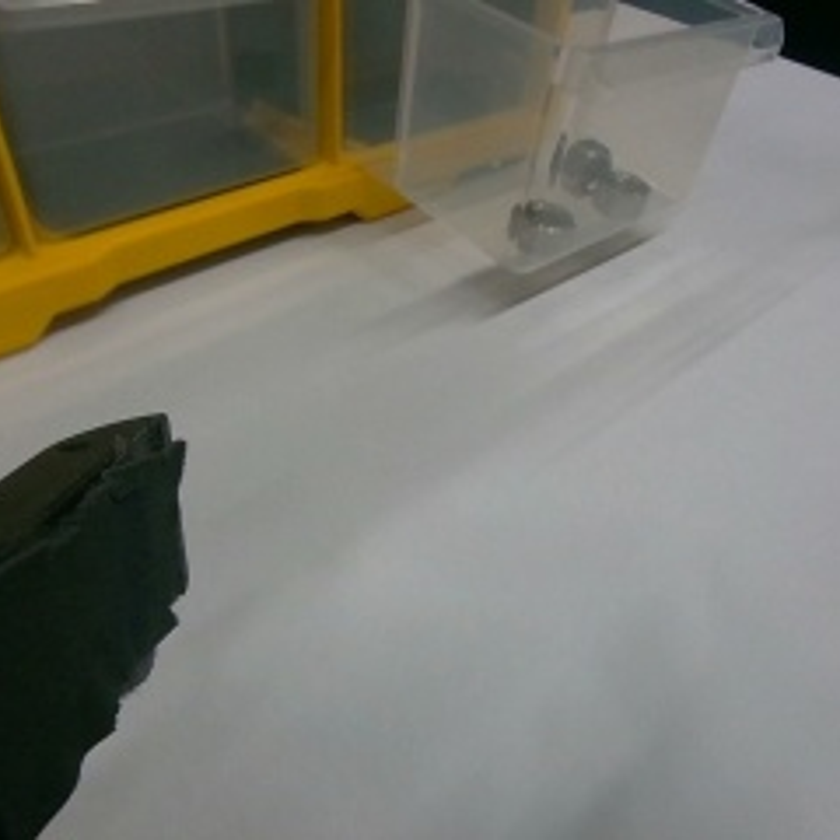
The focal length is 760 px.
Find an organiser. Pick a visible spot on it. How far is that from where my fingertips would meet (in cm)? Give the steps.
Where the fingertips would meet: at (547, 471), depth ≈ 11.4 cm
Organiser: at (155, 96), depth ≈ 24.7 cm
Forward = object depth - fingertip depth = 24.7 - 11.4 = 13.3 cm
Right of the fingertips ≈ -11.7 cm
Down from the fingertips ≈ -11.4 cm
Total distance = √(forward² + right² + down²) = √(13.3² + (-11.7)² + (-11.4)²) = 21.1 cm
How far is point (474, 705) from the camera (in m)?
0.175
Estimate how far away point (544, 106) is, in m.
0.232
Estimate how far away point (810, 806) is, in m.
0.168
